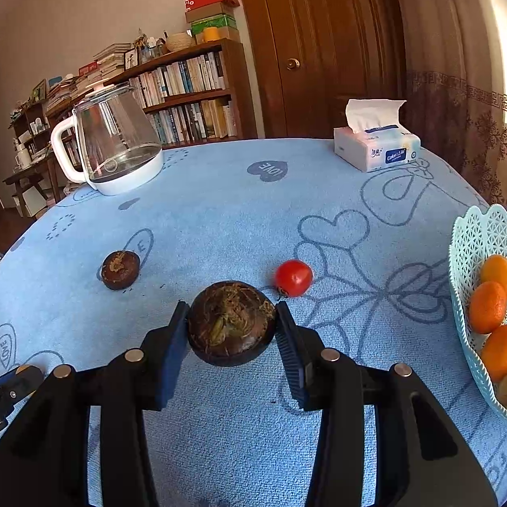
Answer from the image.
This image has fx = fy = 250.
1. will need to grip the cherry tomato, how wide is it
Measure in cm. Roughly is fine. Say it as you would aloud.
Three centimetres
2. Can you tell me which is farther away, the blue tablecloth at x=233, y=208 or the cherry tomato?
The blue tablecloth
